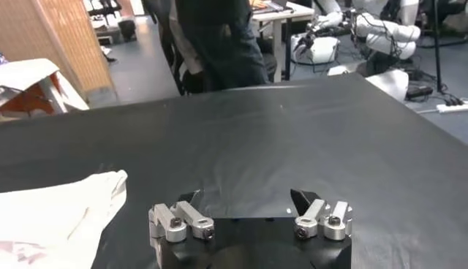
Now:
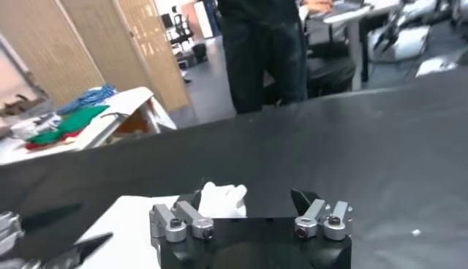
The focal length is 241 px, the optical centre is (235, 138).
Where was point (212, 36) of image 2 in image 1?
[144, 14]
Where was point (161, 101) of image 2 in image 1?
[75, 79]
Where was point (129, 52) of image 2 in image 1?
[29, 14]
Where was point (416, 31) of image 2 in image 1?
[327, 40]
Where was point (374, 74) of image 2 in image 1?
[294, 73]
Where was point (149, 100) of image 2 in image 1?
[53, 75]
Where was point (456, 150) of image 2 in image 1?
[331, 142]
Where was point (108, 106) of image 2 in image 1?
out of view
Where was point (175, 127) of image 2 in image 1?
[86, 108]
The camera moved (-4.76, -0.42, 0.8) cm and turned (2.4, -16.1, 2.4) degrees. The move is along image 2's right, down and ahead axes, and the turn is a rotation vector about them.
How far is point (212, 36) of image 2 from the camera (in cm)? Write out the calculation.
Match in image 1: (144, 14)
Lens distortion: small
Without the rotation = (144, 14) rotated by (-2.4, 16.1, -2.4) degrees = (212, 36)
Parallax in x = 212 − 212 = 0 px, too small to triangulate
Depth by eye ≈ 717.6 cm
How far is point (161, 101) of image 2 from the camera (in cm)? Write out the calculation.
Match in image 1: (75, 79)
Lens distortion: small
Without the rotation = (75, 79) rotated by (-2.4, 16.1, -2.4) degrees = (158, 101)
Parallax in x = 158 − 161 = -3 px, too small to triangulate
Depth by eye ≈ 233.7 cm
